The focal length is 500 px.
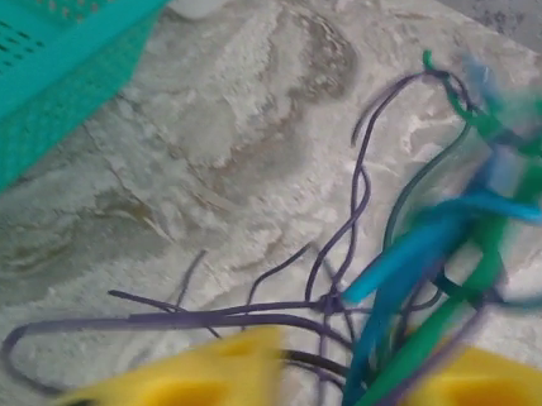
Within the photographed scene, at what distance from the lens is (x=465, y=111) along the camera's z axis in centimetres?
40.6

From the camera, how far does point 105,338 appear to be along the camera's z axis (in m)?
0.250

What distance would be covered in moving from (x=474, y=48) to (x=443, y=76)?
7.2cm

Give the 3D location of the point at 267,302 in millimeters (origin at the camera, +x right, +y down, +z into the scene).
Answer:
(-1, 54, 276)

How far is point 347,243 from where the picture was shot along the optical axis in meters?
0.308

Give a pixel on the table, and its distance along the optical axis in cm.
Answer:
[258, 90], 36.7 cm

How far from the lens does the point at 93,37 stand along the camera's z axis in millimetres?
213

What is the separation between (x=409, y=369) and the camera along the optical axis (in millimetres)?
71

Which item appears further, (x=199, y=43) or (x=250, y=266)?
(x=199, y=43)

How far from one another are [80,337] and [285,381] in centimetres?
20.3

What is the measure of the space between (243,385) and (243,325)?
0.651 feet

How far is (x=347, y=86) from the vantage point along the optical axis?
39.2 cm

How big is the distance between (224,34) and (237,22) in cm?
2.2

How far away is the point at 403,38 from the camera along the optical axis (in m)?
0.449

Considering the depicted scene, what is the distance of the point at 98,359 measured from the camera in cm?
24.4

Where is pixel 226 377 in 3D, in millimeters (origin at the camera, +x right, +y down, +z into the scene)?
(-6, 25, 73)

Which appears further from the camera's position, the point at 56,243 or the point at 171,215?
the point at 171,215

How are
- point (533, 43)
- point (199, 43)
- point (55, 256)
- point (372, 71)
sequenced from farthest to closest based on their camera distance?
point (533, 43), point (372, 71), point (199, 43), point (55, 256)
